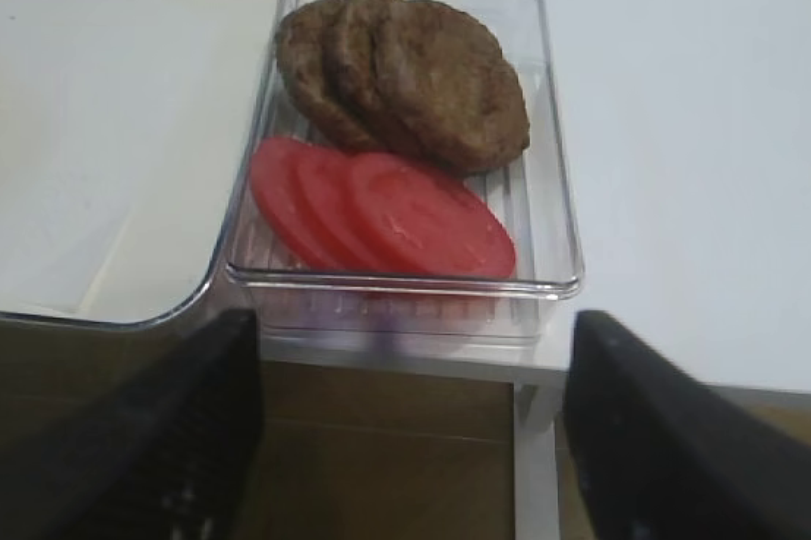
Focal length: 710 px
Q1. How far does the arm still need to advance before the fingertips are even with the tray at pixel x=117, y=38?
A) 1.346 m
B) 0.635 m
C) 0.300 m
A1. C

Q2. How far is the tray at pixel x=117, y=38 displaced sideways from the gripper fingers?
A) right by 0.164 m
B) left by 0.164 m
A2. B

